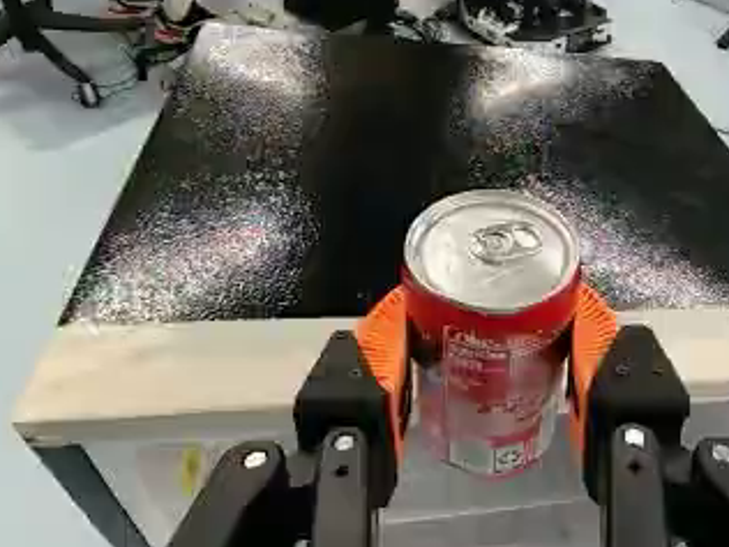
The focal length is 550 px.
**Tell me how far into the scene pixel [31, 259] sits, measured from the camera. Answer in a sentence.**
The distance from the camera to pixel [31, 259] is 55.5 inches.

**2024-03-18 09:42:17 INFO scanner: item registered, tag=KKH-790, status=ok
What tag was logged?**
KKH-790

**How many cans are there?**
Just one

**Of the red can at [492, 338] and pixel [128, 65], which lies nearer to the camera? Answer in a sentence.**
Of the red can at [492, 338] and pixel [128, 65], the lower depth value goes to the red can at [492, 338].

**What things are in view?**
A red and silver can, a black and orange gripper, a black-topped table with a pale wooden edge, and some clutter on the floor behind it.

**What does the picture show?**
A gripper with black and orange fingers holds a drink can in front of a table with a shiny black top.

